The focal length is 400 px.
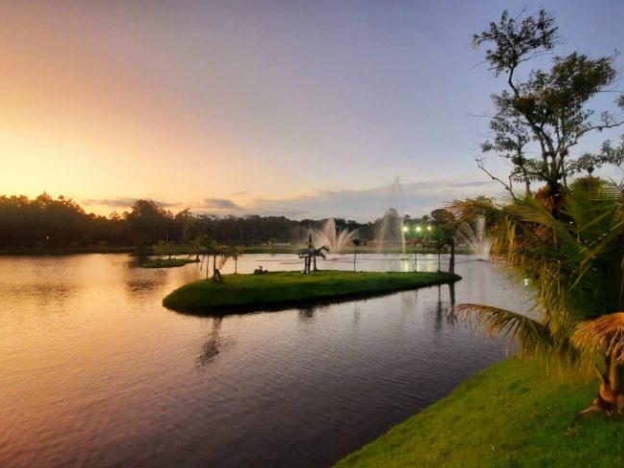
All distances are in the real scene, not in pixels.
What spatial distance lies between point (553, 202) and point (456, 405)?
7.71m

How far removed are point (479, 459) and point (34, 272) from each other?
227 feet

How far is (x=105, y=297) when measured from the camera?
39.4 meters

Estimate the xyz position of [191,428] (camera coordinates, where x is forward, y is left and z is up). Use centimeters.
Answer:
(1346, 405, -656)

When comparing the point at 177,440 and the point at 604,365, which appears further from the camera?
the point at 177,440

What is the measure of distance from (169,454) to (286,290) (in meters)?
26.4

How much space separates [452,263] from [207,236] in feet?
107

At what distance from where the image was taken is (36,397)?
631 inches

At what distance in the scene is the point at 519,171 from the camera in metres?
18.0

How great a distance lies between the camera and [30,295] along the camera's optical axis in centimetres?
3966

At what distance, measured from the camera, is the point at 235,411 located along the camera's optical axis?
48.1ft

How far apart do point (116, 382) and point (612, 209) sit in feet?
61.8

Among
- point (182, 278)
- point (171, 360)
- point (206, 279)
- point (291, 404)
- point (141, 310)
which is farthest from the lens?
point (182, 278)

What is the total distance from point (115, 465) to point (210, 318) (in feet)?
64.0

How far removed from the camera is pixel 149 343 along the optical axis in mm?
23595

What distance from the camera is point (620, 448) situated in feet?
21.8

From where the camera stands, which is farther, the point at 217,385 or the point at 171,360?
the point at 171,360

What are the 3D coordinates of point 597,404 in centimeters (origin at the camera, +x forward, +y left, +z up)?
(794, -572, -342)

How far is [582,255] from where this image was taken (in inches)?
287

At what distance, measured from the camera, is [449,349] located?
70.6ft

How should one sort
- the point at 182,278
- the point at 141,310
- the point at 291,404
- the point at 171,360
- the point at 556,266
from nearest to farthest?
the point at 556,266 < the point at 291,404 < the point at 171,360 < the point at 141,310 < the point at 182,278

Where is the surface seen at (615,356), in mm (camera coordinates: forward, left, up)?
(6860, -5260, -2126)

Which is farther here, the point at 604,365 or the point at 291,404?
the point at 291,404
